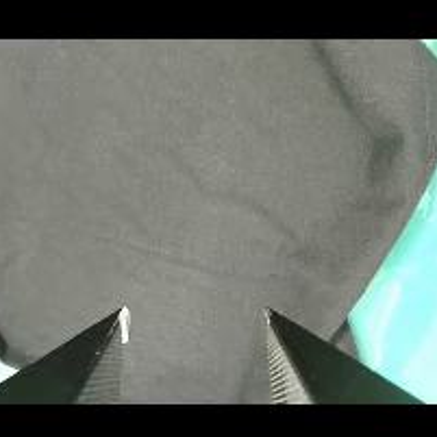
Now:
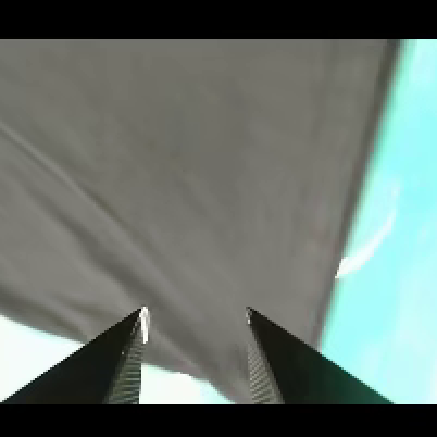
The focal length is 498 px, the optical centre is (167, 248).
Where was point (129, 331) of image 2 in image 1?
on the gripper
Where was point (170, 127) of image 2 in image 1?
[283, 259]
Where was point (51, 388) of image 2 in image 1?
on the gripper
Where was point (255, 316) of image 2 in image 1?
on the gripper
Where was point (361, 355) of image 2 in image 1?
out of view
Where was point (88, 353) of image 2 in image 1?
on the gripper
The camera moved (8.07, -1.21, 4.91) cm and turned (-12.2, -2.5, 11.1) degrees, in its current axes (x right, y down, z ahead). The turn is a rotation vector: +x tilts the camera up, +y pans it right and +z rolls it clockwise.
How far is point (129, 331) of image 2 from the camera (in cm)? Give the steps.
In image 1: it moves with the camera, so can't triangulate
Estimated depth ≈ 14.6 cm
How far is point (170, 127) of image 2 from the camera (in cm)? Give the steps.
In image 1: (283, 259)
Lens distortion: small
Corrected for the turn = (283, 259) rotated by (12.2, 2.5, -11.1) degrees = (299, 126)
Parallax in x = 299 - 170 = 129 px
Pixels from centre = 299 - 167 = 132 px
Depth = (focal length · move right - pixels from centre · move ahead) / parallax = (498 · 8.07 - 132 · 4.91) / 129 = (4018.86 - 648.12) / 129 = 3370.74 / 129 = 26.1 cm
